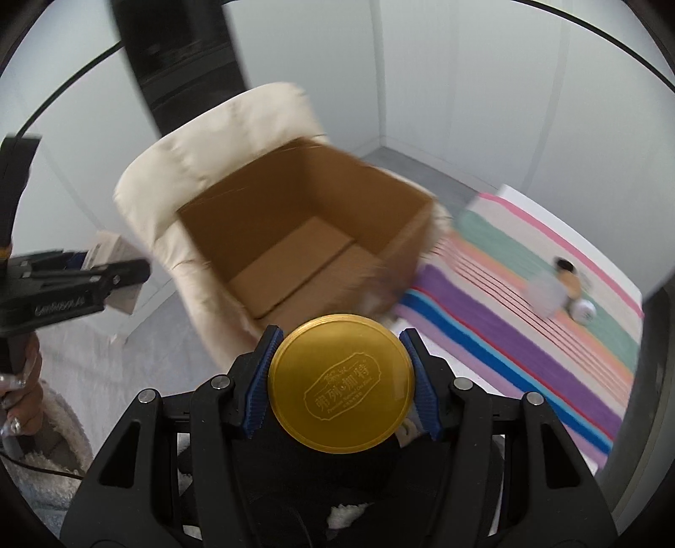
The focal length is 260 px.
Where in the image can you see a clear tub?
[546, 295]

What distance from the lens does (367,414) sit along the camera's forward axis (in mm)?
86

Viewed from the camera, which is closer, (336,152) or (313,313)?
(336,152)

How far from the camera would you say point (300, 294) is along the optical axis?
1.650 ft

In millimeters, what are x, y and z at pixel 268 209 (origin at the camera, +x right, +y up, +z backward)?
(-143, 117, -513)

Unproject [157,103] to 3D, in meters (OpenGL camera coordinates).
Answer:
(-0.599, 0.540, -0.576)

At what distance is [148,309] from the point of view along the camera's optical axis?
0.990 metres

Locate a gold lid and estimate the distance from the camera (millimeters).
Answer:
[341, 382], 90 millimeters

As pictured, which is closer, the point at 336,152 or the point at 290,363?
the point at 290,363

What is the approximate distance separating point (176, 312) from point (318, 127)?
38.36 inches

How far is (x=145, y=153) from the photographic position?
15.92 inches

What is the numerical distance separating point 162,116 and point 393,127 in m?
1.222

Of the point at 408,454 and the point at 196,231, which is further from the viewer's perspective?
the point at 196,231

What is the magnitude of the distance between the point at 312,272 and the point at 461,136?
1067 mm

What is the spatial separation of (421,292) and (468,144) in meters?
1.024

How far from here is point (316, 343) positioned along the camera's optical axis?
0.094m

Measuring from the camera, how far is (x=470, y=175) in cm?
117.8

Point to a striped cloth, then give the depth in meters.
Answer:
[527, 321], 0.375 meters

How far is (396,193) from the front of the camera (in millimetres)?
366

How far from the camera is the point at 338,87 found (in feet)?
3.426
